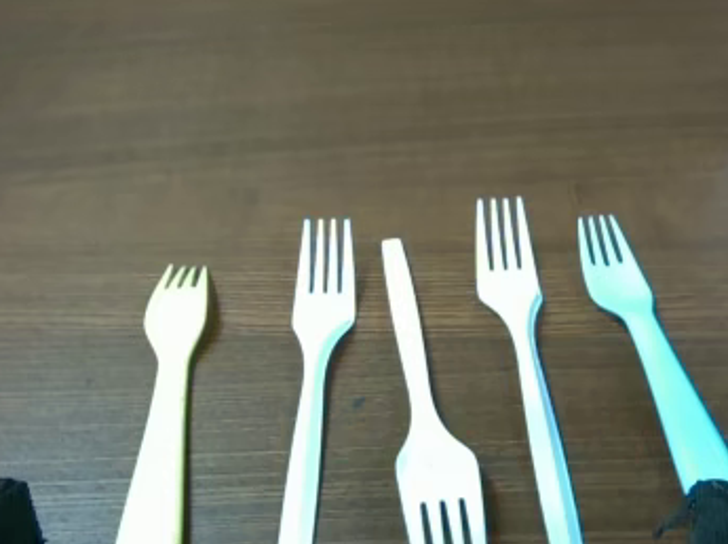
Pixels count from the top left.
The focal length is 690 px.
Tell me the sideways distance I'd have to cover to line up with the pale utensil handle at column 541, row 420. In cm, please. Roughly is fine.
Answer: 6 centimetres to the right
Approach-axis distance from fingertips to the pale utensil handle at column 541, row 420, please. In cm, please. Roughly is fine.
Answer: Approx. 13 centimetres
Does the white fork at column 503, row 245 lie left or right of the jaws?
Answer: Right
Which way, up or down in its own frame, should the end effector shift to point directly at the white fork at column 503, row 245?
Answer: Down
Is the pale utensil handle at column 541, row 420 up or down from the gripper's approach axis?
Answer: Down
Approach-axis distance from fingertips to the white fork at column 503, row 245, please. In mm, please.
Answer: Approx. 222 millimetres
